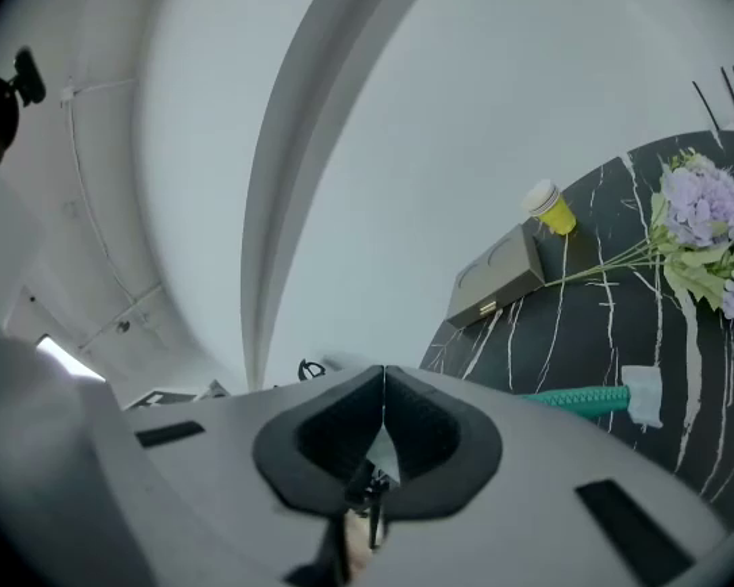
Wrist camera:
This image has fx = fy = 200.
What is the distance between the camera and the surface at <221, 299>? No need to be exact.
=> Roughly 1203 mm
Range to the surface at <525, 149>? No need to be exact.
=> Roughly 350 mm
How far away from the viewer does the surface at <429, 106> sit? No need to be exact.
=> Roughly 383 mm
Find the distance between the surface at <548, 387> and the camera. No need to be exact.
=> Roughly 195 mm
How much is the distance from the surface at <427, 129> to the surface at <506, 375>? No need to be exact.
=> Roughly 590 mm
